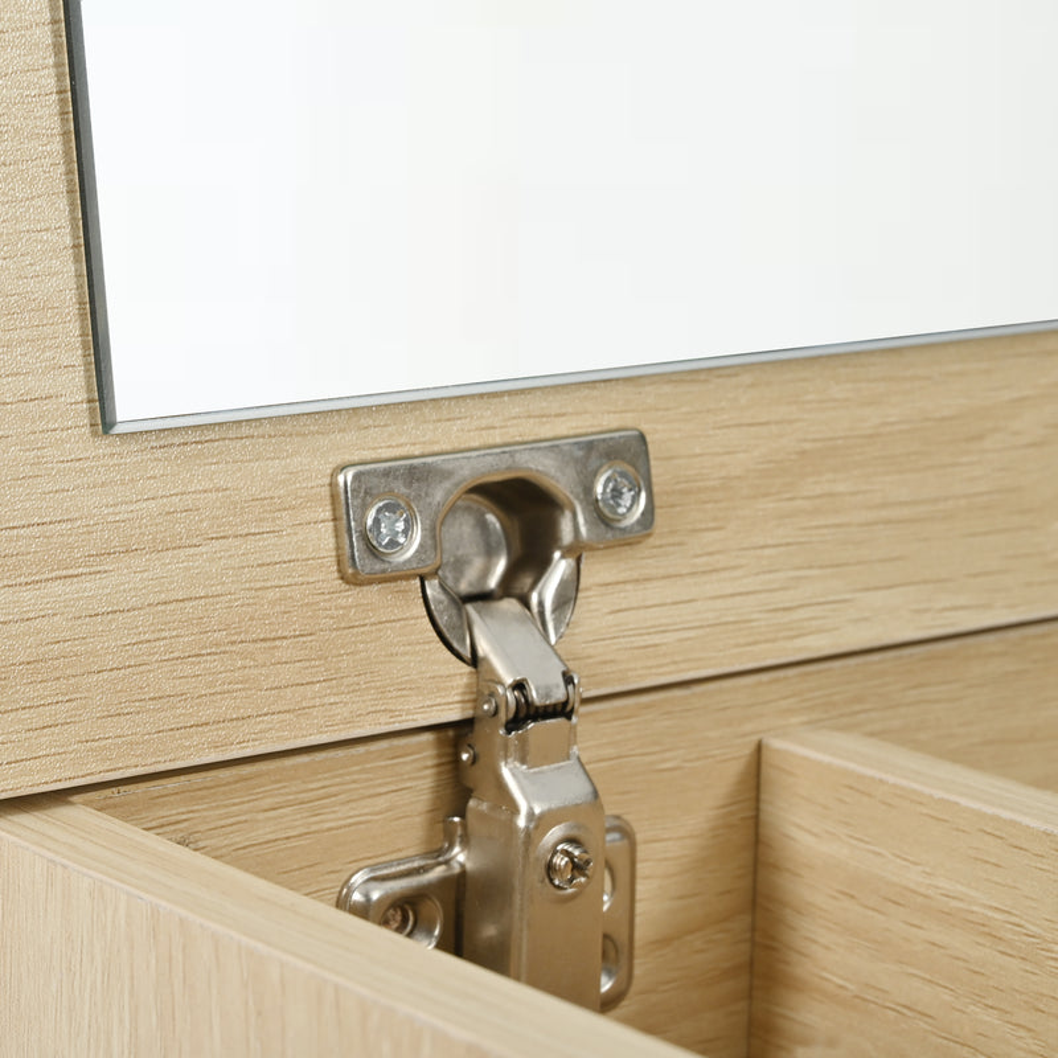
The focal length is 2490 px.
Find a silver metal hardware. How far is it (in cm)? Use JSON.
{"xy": [523, 713], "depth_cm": 49.0}
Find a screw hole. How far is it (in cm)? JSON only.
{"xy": [415, 919], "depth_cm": 50.1}
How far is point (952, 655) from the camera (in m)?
0.568
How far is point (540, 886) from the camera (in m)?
0.486
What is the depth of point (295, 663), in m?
0.479
